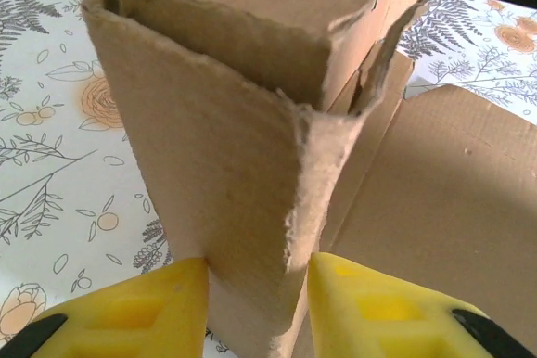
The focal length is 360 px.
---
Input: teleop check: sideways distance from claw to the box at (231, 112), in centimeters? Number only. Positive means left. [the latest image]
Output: 0.5
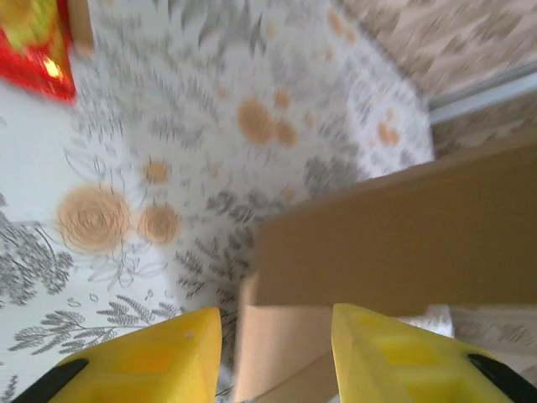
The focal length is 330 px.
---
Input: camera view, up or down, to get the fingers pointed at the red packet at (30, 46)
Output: up
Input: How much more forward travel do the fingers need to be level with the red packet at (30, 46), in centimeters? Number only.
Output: 12.5
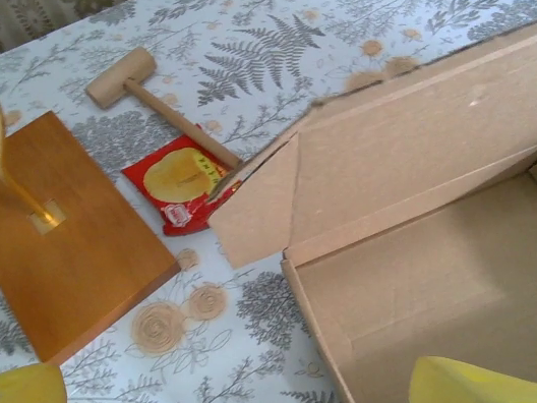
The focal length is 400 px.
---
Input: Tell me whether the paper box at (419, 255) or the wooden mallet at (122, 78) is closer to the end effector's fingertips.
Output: paper box
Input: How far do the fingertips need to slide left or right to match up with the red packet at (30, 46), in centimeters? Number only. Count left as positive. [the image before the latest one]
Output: 13.3
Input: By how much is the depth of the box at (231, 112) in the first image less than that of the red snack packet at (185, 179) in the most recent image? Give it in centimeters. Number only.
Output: 27.6
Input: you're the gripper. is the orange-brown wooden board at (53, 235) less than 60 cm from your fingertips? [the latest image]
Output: yep
